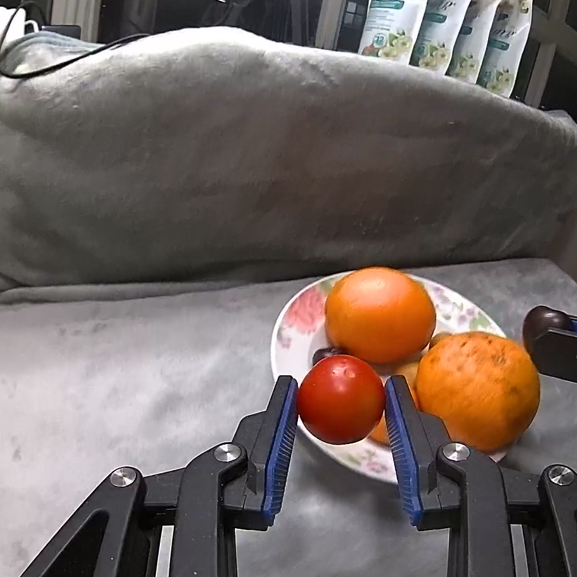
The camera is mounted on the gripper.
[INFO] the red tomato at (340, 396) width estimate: 2.9 cm.
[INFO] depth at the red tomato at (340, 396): 10.8 cm.
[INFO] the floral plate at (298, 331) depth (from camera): 23.7 cm.
